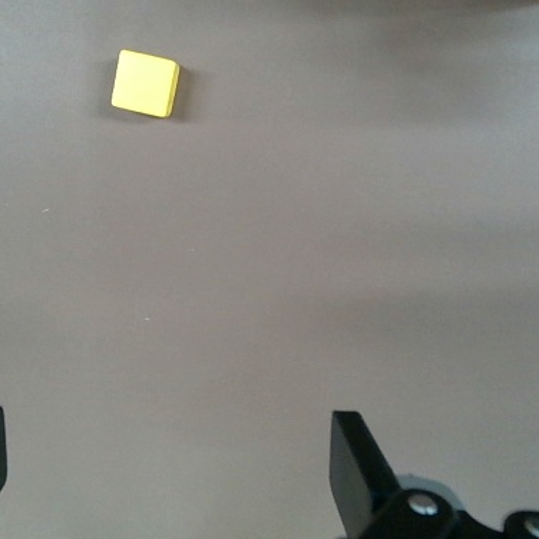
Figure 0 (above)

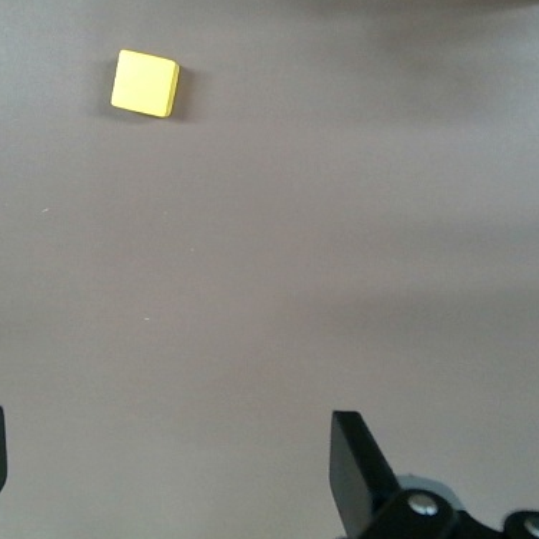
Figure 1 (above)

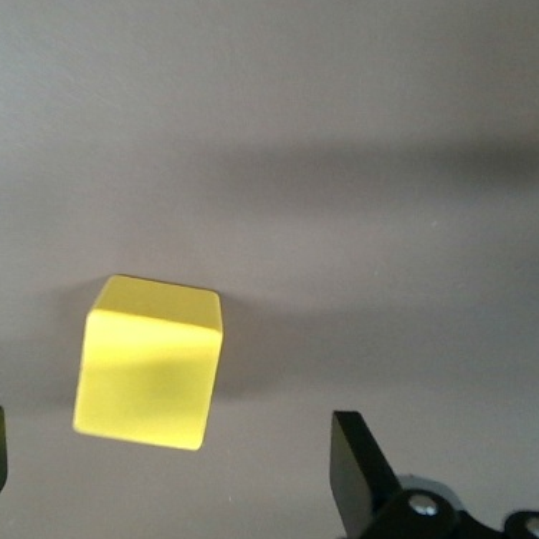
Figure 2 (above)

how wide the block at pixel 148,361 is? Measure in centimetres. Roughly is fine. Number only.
5
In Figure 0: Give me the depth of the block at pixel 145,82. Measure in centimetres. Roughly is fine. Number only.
49
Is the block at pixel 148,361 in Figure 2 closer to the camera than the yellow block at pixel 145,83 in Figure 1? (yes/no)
yes
